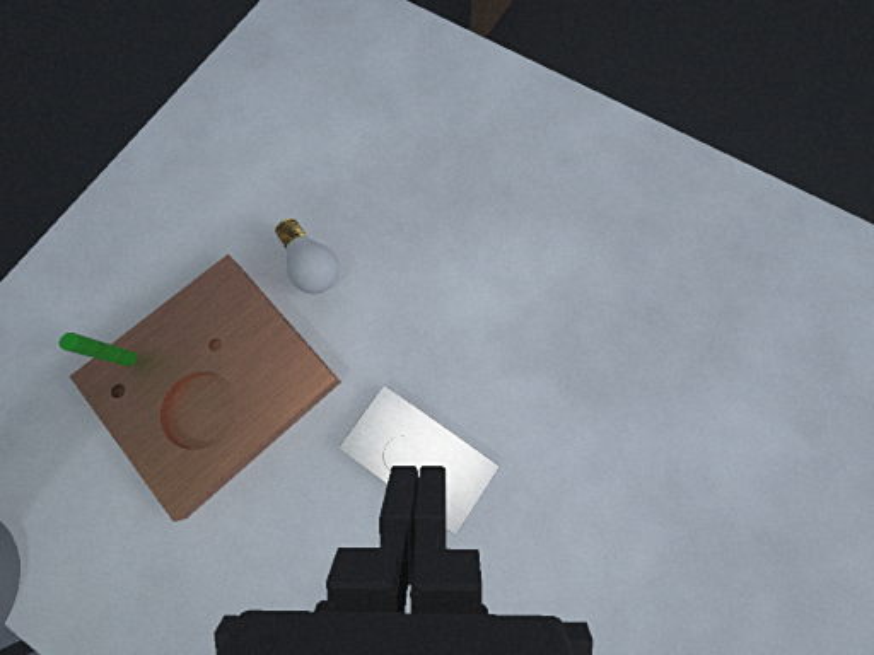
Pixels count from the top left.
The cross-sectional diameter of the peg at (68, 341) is 1.0 cm.
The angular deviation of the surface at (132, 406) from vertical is 90°.
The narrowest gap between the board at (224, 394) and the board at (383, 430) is 2.5 cm.
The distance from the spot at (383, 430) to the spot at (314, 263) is 11.3 cm.
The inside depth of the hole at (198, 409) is 0.9 cm.
